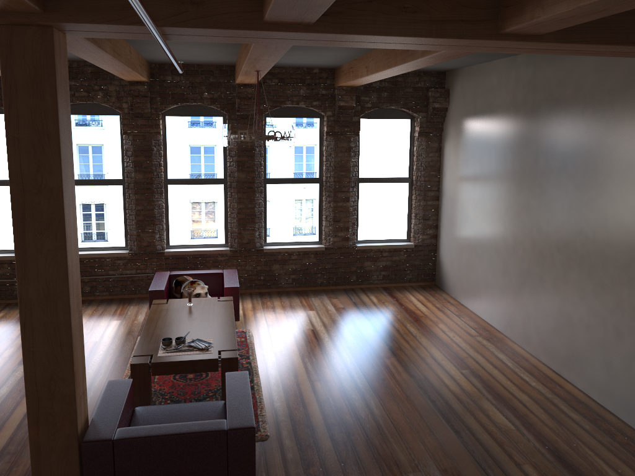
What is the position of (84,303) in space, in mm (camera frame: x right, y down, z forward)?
(-3341, 1300, 7862)

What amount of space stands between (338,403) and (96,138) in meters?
5.24

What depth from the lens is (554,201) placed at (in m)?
5.79

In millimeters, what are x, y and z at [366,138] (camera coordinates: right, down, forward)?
(774, -1165, 8629)

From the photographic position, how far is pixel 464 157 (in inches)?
309

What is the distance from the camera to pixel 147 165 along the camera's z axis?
26.0ft

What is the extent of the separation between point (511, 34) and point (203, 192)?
5.70 m

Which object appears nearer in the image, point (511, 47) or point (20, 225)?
point (20, 225)

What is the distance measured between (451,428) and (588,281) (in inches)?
77.4

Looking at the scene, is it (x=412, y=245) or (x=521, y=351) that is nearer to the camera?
(x=521, y=351)

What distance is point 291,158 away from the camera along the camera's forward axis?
8465 millimetres

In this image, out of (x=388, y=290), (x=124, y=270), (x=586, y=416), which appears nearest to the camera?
(x=586, y=416)

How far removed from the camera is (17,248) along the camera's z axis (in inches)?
128

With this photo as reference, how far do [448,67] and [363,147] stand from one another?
1736 millimetres

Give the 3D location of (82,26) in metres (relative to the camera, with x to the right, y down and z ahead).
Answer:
(-1.34, -1.06, 3.12)

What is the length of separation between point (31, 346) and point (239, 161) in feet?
16.6

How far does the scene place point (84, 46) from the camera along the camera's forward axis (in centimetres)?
418

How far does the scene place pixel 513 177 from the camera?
6582 millimetres

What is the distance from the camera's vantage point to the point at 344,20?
327cm

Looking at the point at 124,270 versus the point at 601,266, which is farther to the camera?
the point at 124,270

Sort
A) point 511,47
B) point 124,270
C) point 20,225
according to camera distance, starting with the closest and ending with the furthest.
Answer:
point 20,225 < point 511,47 < point 124,270

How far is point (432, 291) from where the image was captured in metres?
8.61

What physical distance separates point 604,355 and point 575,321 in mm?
473
